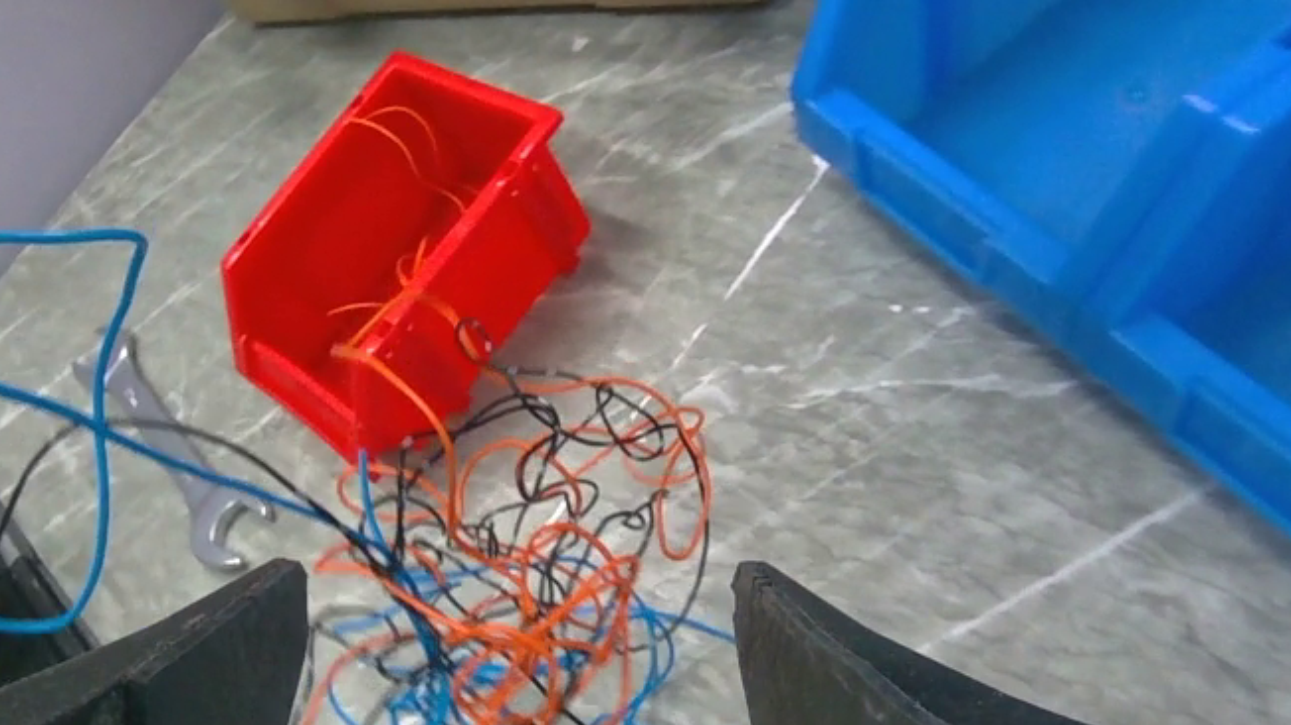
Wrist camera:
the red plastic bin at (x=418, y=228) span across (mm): 132
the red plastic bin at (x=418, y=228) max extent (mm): 188
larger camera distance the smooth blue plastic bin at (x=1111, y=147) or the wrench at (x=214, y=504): wrench
